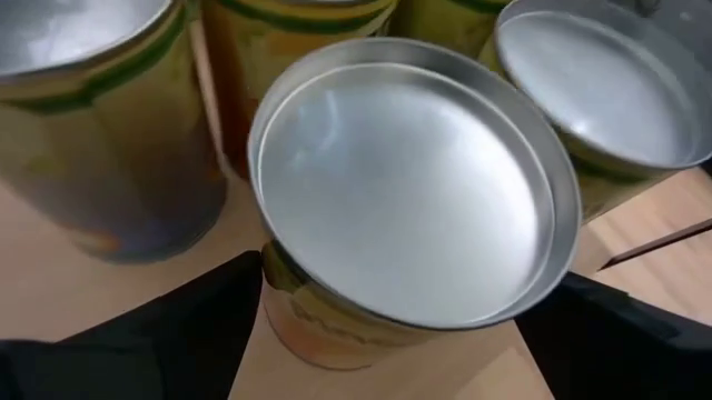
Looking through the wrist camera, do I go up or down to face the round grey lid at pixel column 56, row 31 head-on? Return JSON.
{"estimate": "up"}
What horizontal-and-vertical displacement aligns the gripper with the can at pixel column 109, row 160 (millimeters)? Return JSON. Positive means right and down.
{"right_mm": -72, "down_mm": -34}
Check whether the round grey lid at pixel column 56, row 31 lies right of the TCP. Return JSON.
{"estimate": false}
